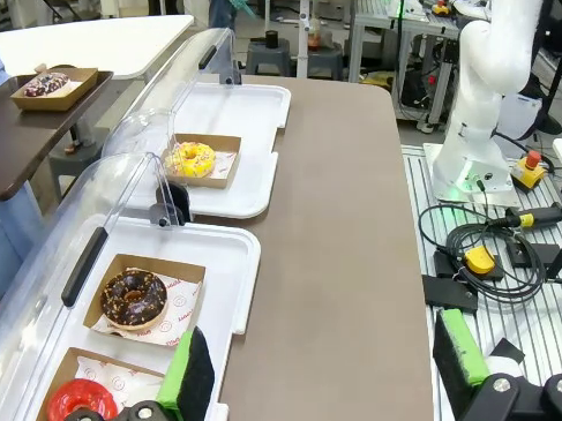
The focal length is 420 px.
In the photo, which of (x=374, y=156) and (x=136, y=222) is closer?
(x=136, y=222)

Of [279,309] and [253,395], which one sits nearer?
[253,395]

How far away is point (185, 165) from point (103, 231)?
35.8 centimetres

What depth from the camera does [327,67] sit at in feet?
8.13

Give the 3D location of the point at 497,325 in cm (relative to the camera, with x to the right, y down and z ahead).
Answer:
(41.4, 22.2, 70.7)

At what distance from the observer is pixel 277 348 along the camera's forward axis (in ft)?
1.73

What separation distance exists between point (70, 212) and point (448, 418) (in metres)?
0.62

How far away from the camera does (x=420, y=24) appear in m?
2.00

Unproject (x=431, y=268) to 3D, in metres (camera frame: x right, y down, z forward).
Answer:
(0.305, 0.118, 0.811)

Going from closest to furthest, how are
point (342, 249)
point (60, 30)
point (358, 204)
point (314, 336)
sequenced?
1. point (314, 336)
2. point (342, 249)
3. point (358, 204)
4. point (60, 30)

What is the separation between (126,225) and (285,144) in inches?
14.46

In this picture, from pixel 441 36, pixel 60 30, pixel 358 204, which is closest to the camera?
pixel 358 204

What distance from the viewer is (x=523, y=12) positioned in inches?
25.89

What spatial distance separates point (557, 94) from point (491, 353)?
3.44m

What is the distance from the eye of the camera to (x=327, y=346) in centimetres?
53.1

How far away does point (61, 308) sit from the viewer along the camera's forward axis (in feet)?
1.14

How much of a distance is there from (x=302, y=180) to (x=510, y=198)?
56.2 cm

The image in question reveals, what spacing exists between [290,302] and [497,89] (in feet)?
2.01

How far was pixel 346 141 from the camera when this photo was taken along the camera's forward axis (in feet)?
2.85

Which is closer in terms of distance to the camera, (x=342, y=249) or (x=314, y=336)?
(x=314, y=336)

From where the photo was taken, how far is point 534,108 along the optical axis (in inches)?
78.13

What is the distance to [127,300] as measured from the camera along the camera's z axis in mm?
533

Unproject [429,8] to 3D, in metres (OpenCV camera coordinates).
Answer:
(0.871, -1.181, 2.150)
